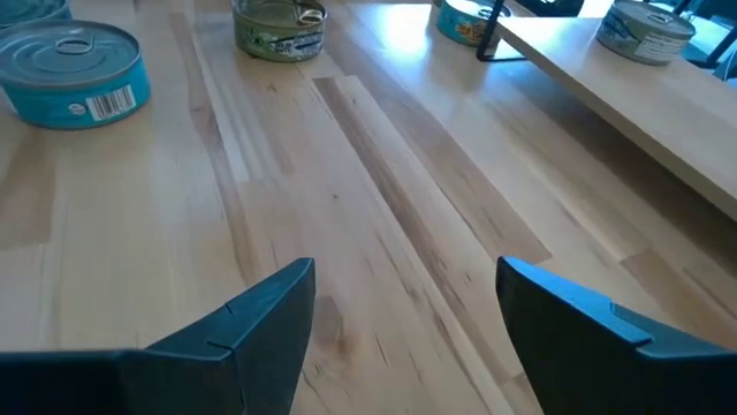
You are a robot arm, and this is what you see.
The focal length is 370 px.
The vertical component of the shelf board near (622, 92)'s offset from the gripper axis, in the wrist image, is 3.6 centimeters up.
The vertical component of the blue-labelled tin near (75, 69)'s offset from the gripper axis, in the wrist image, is 5.5 centimeters up.
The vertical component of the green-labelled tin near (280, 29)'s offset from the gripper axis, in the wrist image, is 8.7 centimeters up.
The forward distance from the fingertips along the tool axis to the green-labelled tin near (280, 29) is 25.9 centimeters.
